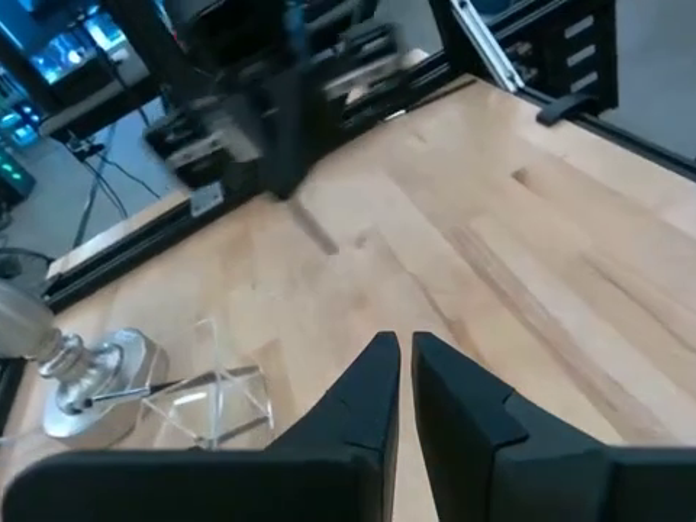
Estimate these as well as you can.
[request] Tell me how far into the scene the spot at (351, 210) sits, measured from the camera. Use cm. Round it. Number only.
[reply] 56
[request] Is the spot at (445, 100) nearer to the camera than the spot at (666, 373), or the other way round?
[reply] spot at (666, 373)
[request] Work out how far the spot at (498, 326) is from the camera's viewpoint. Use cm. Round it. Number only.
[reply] 36
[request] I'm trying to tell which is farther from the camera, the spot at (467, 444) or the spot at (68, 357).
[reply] spot at (68, 357)
